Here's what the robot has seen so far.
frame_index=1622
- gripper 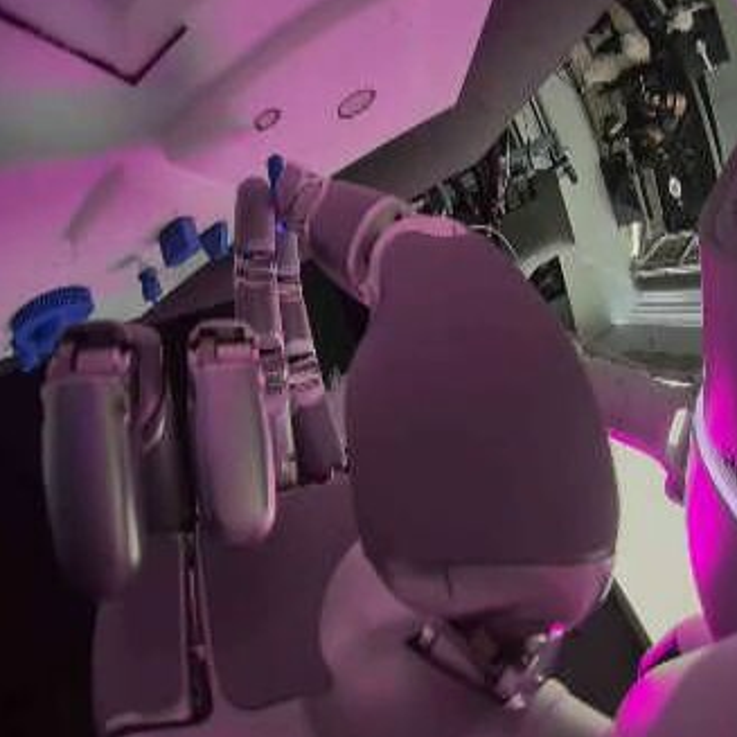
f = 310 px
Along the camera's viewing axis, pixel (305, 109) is 11.8 centimeters out.
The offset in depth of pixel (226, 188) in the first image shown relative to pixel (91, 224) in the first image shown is 4.7 centimeters.
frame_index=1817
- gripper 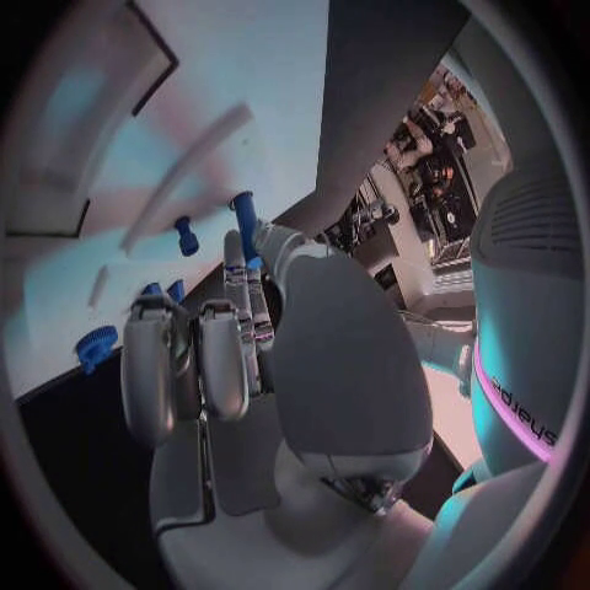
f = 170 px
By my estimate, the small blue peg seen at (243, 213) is 12.0 centimeters from the camera.
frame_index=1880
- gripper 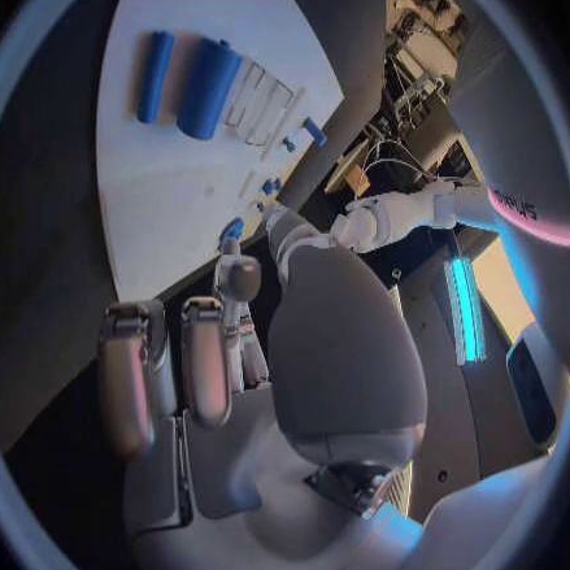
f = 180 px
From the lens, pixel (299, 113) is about 22.1 centimeters away.
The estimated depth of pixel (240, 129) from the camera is 15.4 centimeters.
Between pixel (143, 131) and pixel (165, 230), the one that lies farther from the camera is pixel (165, 230).
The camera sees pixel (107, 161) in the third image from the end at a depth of 7.6 centimeters.
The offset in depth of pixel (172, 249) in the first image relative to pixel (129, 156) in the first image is 6.0 centimeters.
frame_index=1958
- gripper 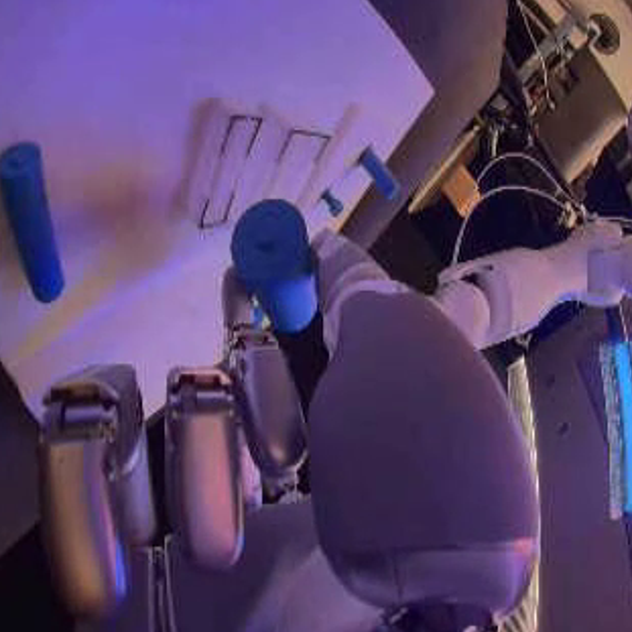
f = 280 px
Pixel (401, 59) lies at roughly 17.9 centimeters from the camera.
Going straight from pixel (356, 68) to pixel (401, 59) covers 5.9 centimeters.
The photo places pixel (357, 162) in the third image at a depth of 167.8 centimeters.
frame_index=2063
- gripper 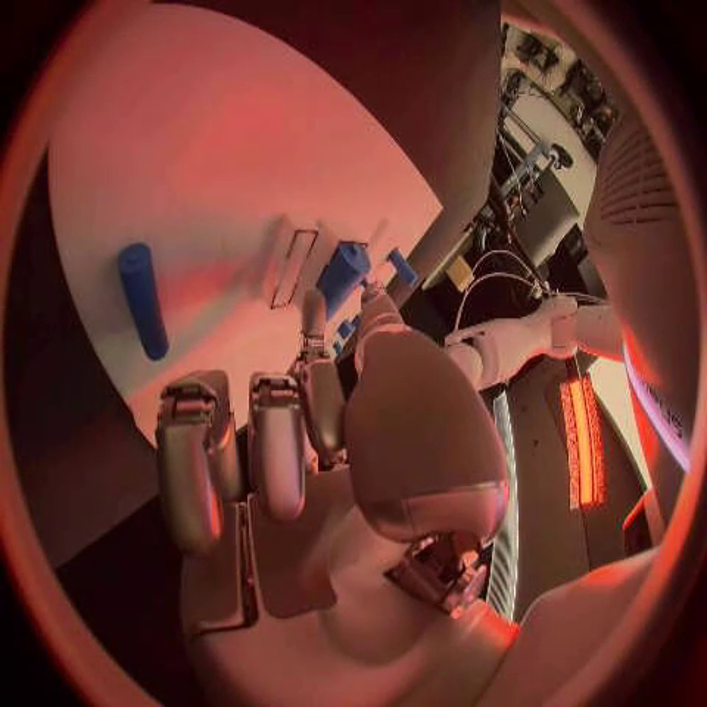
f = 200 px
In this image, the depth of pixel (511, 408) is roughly 208.8 centimeters.
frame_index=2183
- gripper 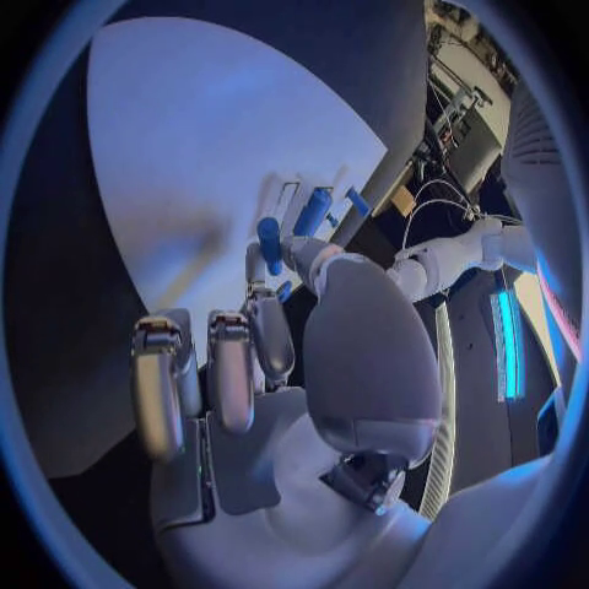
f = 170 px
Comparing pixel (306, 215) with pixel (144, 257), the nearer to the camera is pixel (144, 257).
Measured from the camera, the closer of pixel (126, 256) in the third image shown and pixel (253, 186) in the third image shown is pixel (126, 256) in the third image shown.
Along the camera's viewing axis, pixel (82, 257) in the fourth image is 9.6 centimeters out.
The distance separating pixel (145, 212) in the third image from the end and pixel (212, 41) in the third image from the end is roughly 6.9 centimeters.
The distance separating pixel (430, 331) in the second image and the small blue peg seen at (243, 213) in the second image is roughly 46.6 centimeters.
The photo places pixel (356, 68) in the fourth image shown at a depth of 15.3 centimeters.
